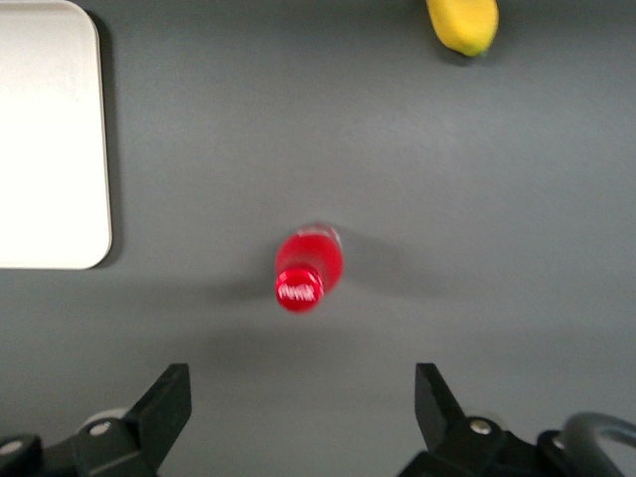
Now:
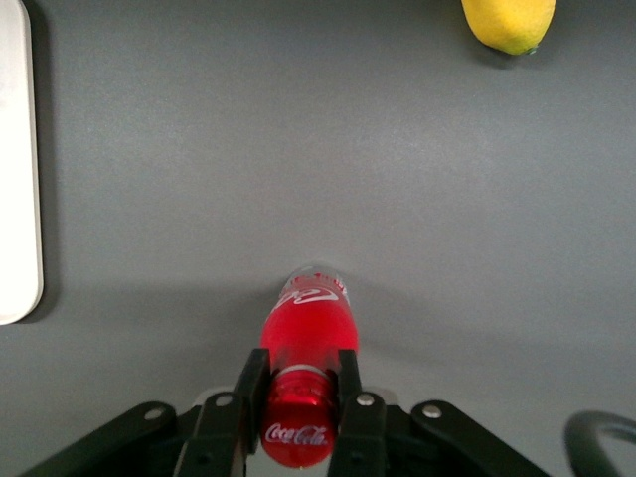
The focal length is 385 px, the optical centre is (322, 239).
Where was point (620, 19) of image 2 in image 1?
[554, 26]
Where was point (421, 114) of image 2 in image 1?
[399, 103]
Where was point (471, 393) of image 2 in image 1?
[439, 319]
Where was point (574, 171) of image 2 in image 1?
[519, 146]
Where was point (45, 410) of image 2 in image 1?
[115, 334]
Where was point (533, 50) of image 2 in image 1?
[482, 53]
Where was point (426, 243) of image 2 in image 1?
[404, 203]
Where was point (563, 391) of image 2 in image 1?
[511, 317]
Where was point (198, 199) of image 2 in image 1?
[228, 171]
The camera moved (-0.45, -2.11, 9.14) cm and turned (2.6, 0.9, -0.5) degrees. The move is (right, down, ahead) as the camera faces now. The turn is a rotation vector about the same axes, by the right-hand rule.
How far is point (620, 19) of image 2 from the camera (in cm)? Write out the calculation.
In image 1: (554, 26)
Lens distortion: small
With the camera's turn undone = (554, 26) rotated by (-2.6, -0.9, 0.5) degrees = (542, 52)
Parallax in x = 542 − 620 = -78 px
Pixels from centre = 542 − 322 = 220 px
Depth = (focal length × move right − pixels from centre × move ahead) / parallax = (385 × (-0.45) − 220 × 9.14) / (-78) = (-173.25 − 2010.8) / (-78) = -2184.05 / (-78) = 28.0 cm
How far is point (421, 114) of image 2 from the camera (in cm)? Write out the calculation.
In image 1: (399, 103)
Lens distortion: small
With the camera's turn undone = (399, 103) rotated by (-2.6, -0.9, 0.5) degrees = (393, 123)
Parallax in x = 393 − 421 = -28 px
Pixels from centre = 393 − 322 = 71 px
Depth = (focal length × move right − pixels from centre × move ahead) / parallax = (385 × (-0.45) − 71 × 9.14) / (-28) = (-173.25 − 648.94) / (-28) = -822.19 / (-28) = 29.4 cm
